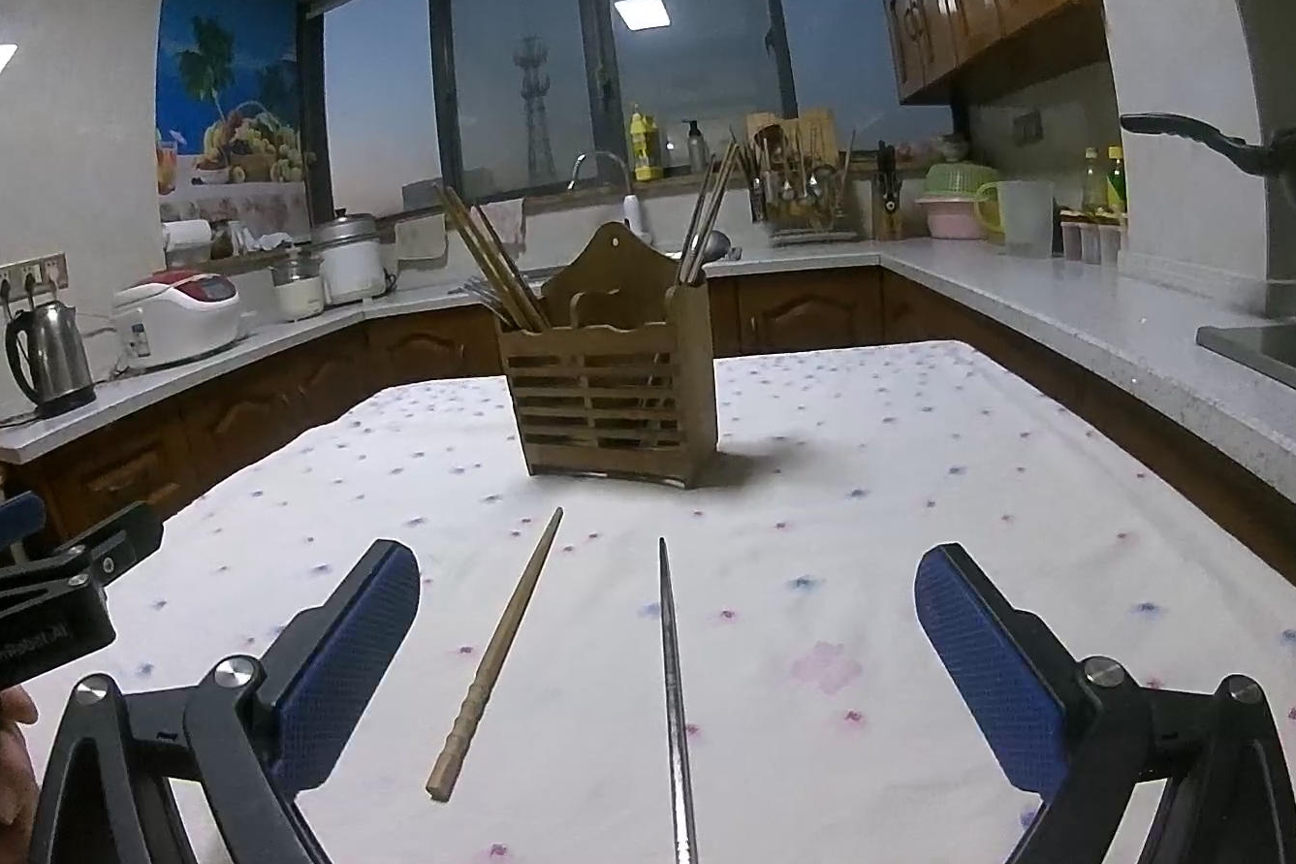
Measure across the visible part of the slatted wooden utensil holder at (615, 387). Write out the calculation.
Actual size ≈ 19.0 cm
Opposite edges: (599, 228), (613, 475)
Size in the image = √((613 - 599)² + (475 - 228)²) = 247 px
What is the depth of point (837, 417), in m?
0.495
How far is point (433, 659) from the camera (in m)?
0.247
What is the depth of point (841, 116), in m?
1.907
